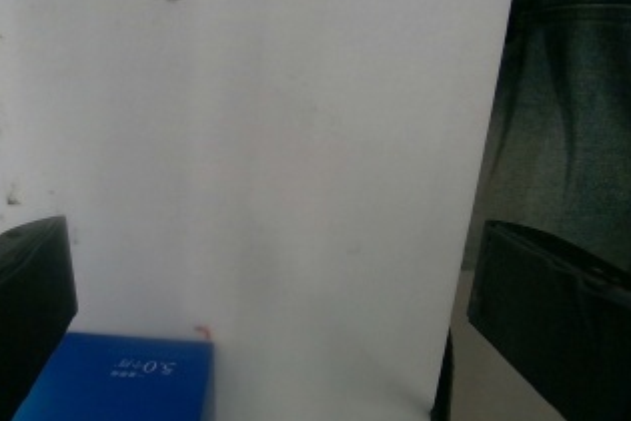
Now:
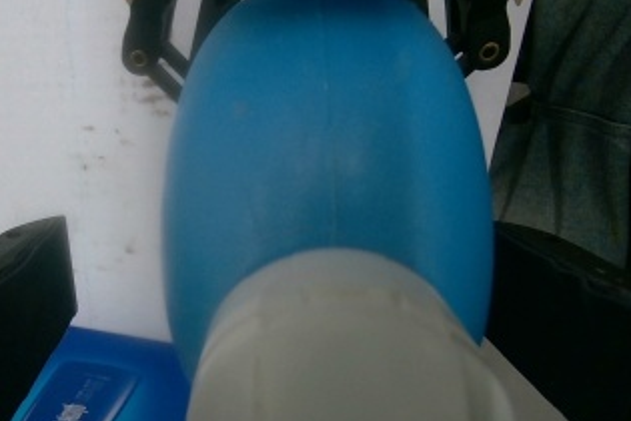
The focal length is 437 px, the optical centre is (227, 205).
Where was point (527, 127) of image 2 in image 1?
[519, 39]
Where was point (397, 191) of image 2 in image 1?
moved
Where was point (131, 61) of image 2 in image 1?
moved
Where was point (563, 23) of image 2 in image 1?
out of view
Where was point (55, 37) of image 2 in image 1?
out of view
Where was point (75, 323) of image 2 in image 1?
out of view
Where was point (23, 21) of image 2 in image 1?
out of view
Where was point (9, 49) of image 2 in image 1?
out of view
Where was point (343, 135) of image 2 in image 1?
moved
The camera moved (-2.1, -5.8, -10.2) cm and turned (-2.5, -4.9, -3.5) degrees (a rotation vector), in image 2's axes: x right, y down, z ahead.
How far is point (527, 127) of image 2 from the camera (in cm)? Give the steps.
Same point in image 1: (519, 39)
Lens distortion: small
With the camera's turn undone = (519, 39) rotated by (2.5, 4.9, 3.5) degrees = (594, 26)
Disparity in y = 26 - 127 = -101 px
Pixels from centre = 26 - 205 = -179 px
Depth = (focal length * move down - pixels from centre * move ahead) / disparity = (437 * (-5.8) - (-179) * (-10.2)) / (-101) = (-2534.6 - 1825.8) / (-101) = -4360.4 / (-101) = 43.2 cm
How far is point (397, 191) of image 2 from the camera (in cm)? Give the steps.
Same point in image 1: it moved, so can't triangulate
Estimated depth ~ 6.0 cm
